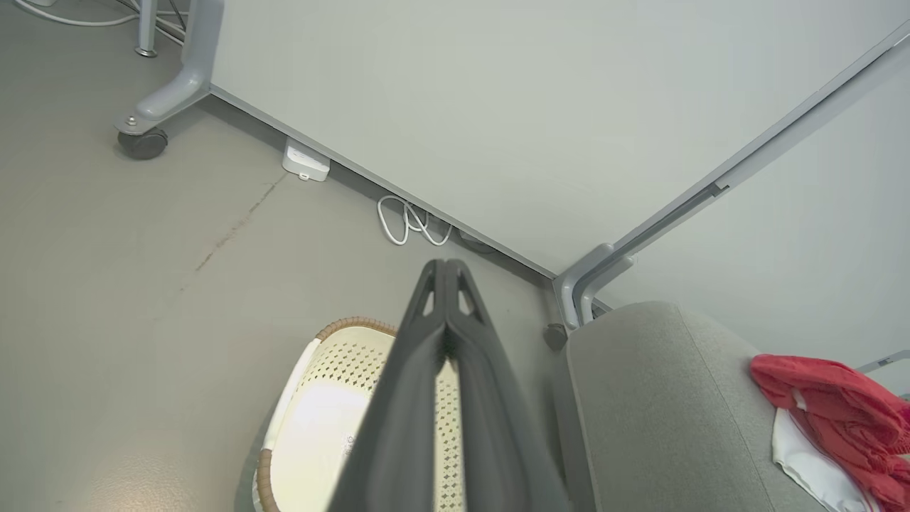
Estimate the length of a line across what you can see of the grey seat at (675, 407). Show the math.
Physical size ~ 32.8 cm
Opposite edges: (556, 407), (772, 407)
Size in pixels = 772 - 556 = 216 px
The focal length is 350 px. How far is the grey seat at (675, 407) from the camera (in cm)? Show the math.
Distance = focal length * physical size / size in pixels = 350 * 32.8 / 216 = 53.1 cm
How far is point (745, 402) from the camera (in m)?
0.457
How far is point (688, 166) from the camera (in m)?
0.717
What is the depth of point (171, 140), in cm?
61.5
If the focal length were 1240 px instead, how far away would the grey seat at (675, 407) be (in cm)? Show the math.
Distance = focal length * physical size / size in pixels = 1240 * 32.8 / 216 = 188.3 cm
